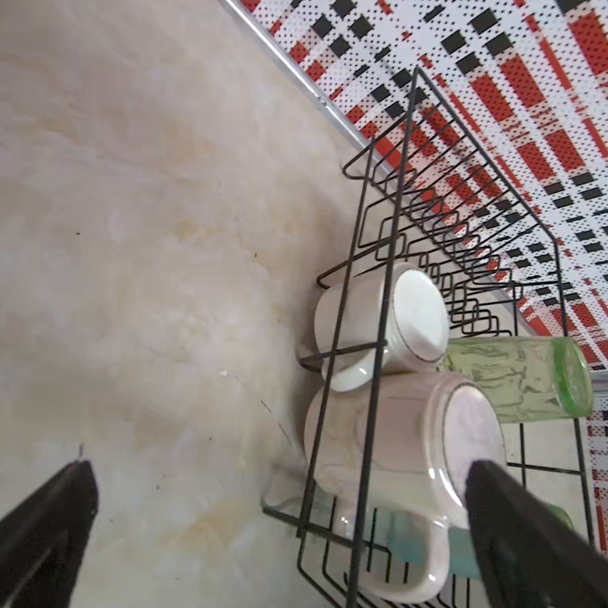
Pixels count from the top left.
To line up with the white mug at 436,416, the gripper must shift right.
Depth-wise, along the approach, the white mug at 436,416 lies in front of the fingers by 10.9 cm.
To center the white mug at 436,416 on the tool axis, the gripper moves 9.6 cm to the right and 9.5 cm down.
